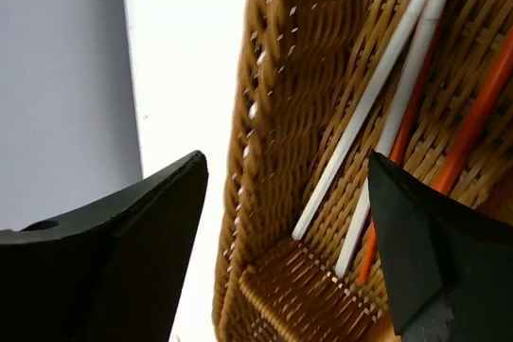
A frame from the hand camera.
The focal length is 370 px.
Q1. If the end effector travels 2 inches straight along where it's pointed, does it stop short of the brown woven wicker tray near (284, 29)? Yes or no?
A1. no

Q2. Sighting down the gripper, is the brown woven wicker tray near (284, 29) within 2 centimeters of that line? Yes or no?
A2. no

